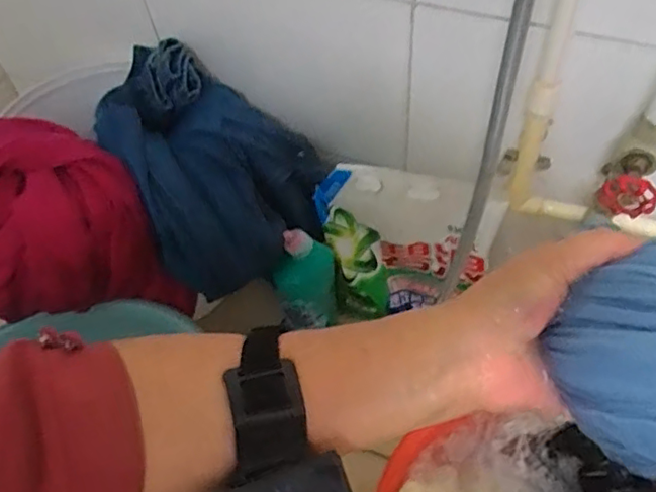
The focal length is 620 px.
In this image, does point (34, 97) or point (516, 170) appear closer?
point (516, 170)

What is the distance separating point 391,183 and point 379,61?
144mm

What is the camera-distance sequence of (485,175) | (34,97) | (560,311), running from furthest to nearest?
1. (34,97)
2. (485,175)
3. (560,311)

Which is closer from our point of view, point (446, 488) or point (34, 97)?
point (446, 488)

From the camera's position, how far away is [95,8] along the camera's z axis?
93.6 centimetres

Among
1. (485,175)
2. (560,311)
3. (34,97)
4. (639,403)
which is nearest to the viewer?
(639,403)

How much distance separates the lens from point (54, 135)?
70.3 cm

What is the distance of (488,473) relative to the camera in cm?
70.6

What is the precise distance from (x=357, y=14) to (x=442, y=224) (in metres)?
0.276

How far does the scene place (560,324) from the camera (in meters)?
0.330

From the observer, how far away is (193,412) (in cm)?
29.8

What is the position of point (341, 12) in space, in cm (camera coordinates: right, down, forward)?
(1.5, -25.6, 68.1)

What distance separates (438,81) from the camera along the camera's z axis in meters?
0.725

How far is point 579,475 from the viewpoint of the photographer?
0.700 meters

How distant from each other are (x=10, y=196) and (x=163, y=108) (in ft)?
0.646

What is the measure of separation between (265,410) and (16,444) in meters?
0.107

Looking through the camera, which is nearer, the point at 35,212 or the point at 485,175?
the point at 485,175

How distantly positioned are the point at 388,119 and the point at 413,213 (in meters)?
0.131

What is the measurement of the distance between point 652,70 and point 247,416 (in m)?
0.507

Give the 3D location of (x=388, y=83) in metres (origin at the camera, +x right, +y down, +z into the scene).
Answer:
(0.074, -0.197, 0.750)

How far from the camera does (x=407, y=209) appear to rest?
76.7cm

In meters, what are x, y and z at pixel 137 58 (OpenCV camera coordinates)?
(-0.244, -0.242, 0.806)

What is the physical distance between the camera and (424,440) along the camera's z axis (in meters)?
0.713
